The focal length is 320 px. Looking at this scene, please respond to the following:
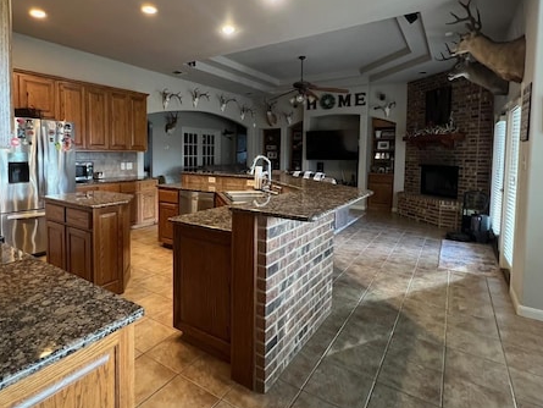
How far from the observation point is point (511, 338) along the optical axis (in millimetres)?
2696

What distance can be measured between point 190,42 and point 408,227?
4.88 meters

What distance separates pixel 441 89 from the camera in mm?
6497

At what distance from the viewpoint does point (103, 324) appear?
2.69ft

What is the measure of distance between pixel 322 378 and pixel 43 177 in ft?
12.3

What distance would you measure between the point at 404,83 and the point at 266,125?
3.70 m

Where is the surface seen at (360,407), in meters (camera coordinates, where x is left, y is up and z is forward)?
(-0.46, -1.07, 1.93)

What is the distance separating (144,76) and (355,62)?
411 centimetres

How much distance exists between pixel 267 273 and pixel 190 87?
5.70 metres

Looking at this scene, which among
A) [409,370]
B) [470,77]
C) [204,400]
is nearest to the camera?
[204,400]

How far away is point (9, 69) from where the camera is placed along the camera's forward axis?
647 mm

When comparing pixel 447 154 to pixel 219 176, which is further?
pixel 447 154

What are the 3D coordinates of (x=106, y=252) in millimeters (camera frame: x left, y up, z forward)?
(1484, -422, 2747)

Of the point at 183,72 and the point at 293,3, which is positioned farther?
the point at 183,72

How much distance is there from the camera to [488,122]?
579cm

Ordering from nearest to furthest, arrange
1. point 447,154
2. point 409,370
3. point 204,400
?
point 204,400 < point 409,370 < point 447,154

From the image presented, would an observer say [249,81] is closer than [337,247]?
No

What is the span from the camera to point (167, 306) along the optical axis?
2.80 metres

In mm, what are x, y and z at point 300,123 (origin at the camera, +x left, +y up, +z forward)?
(-775, 2309, 9022)

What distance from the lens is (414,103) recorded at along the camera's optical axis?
718 cm

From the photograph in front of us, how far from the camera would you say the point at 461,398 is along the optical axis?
206 cm

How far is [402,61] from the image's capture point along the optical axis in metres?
5.90

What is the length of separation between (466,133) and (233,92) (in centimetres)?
498
